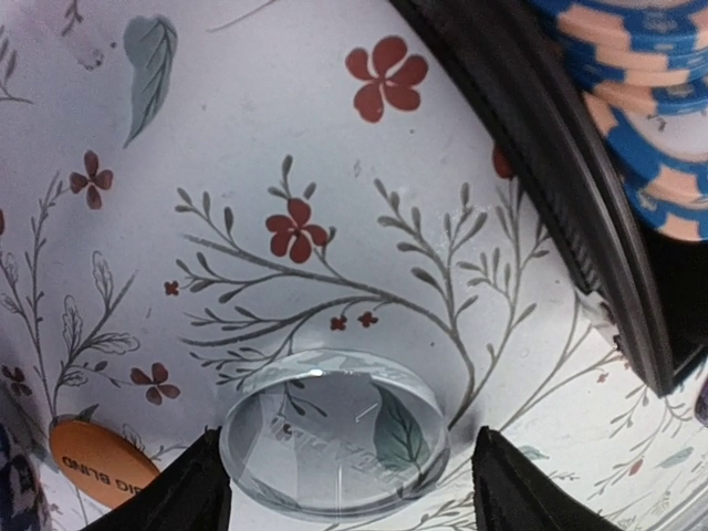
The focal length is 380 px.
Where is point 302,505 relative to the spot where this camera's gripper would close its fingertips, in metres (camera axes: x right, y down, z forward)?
(-0.015, 0.021, 0.002)

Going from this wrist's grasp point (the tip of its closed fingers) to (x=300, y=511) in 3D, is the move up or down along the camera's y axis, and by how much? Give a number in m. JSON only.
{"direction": "down", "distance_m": 0.024}

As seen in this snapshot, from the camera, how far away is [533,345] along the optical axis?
0.287 ft

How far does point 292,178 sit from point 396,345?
0.145 ft

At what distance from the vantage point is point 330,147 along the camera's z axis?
7.1 cm

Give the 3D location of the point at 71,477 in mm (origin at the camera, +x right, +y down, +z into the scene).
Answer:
(-107, 83, 100)

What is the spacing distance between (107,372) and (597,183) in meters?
0.12

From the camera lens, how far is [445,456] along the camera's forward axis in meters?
0.10

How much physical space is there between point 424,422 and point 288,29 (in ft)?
0.31

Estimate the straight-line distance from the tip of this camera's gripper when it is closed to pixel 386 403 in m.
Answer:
0.02

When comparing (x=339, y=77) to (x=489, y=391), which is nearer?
(x=339, y=77)

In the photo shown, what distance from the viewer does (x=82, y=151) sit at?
68 millimetres

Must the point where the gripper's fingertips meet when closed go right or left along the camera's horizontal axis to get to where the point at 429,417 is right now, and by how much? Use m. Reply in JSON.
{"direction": "right", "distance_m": 0.020}

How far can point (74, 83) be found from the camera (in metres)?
0.06

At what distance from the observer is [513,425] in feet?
0.32

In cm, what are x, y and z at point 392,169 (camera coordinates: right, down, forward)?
(0.8, -1.8, 7.3)

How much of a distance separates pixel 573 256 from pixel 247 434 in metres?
0.09

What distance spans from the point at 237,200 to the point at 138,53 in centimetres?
4.0

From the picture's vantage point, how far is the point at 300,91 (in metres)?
0.07

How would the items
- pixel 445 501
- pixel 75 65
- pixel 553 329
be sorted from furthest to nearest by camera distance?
pixel 445 501 > pixel 553 329 > pixel 75 65

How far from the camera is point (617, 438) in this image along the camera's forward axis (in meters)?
0.10

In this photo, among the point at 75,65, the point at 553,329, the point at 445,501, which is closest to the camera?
the point at 75,65

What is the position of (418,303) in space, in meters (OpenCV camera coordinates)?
(0.015, 0.010, 0.082)

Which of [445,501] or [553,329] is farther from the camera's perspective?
[445,501]

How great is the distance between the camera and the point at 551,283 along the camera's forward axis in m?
0.08

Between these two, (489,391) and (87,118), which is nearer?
(87,118)

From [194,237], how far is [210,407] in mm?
47
